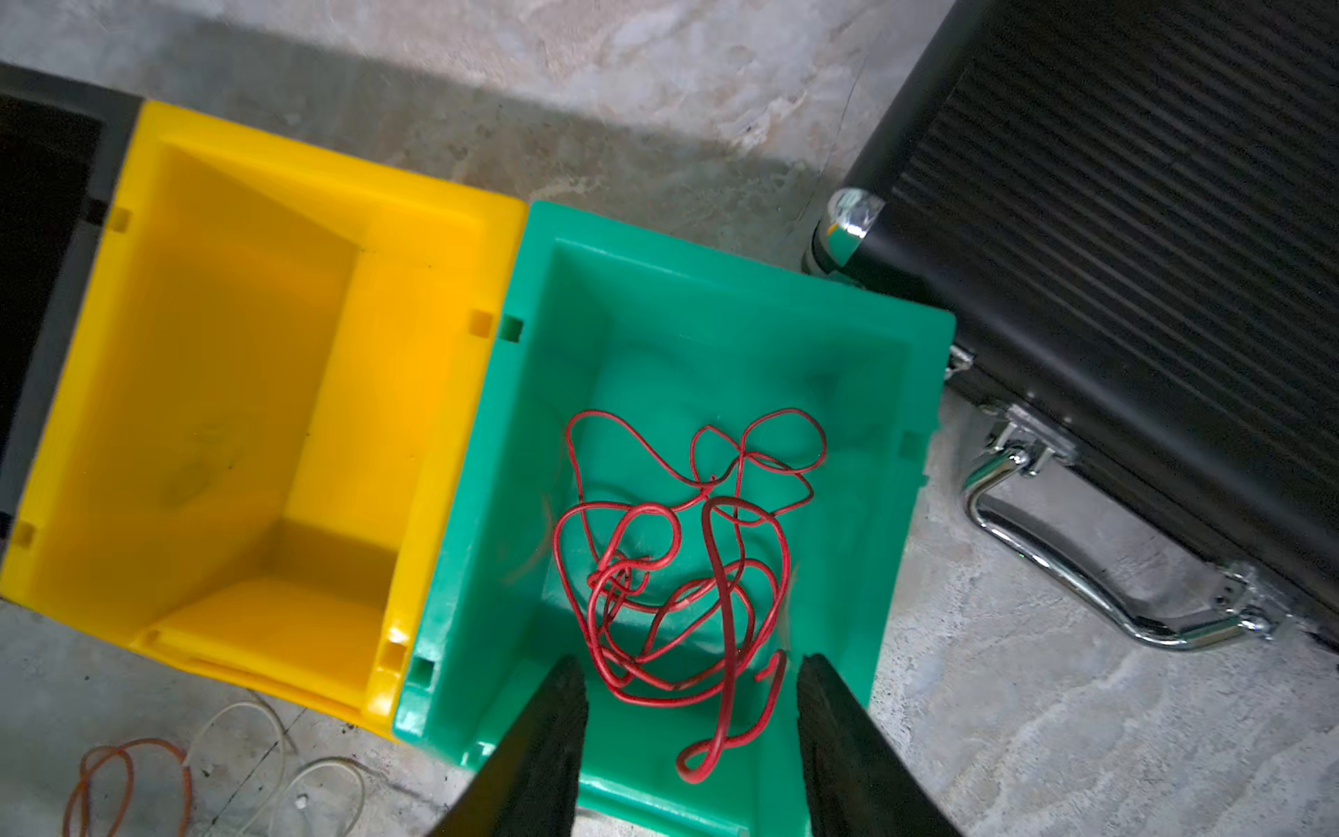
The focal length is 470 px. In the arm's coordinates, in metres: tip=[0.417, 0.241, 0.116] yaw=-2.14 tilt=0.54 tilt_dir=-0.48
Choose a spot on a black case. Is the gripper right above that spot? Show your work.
Black case: pixel (1099, 158)
Where the gripper would land: (696, 560)
Error right in the image ≈ 0.119 m
Error up in the image ≈ 0.121 m
Image right, in the arm's axes = (cos(yaw), sin(yaw)) = (cos(-2.14), sin(-2.14)) = (-0.539, -0.842)
Image up, in the arm's axes = (-sin(yaw), cos(yaw)) = (0.842, -0.539)
Move = error right × image right + error up × image up = 0.119 × (-0.539, -0.842) + 0.121 × (0.842, -0.539) = (0.038, -0.165) m
New position = tip + move = (0.417, 0.241) + (0.038, -0.165) = (0.455, 0.076) m
Length of the move = √(0.038² + (-0.165)²) = 0.169 m
Lined up (within 0.02 m)? 0.169 ≥ 0.02, so no
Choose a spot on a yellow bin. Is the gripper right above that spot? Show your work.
Yellow bin: pixel (230, 524)
Where the gripper would land: (696, 560)
Error right in the image ≈ -0.183 m
Error up in the image ≈ 0.016 m
Image right, in the arm's axes = (cos(yaw), sin(yaw)) = (cos(-2.14), sin(-2.14)) = (-0.539, -0.842)
Image up, in the arm's axes = (-sin(yaw), cos(yaw)) = (0.842, -0.539)
Move = error right × image right + error up × image up = -0.183 × (-0.539, -0.842) + 0.016 × (0.842, -0.539) = (0.112, 0.145) m
New position = tip + move = (0.417, 0.241) + (0.112, 0.145) = (0.529, 0.386) m
Length of the move = √(0.112² + 0.145²) = 0.183 m
Lined up (within 0.02 m)? 0.183 ≥ 0.02, so no
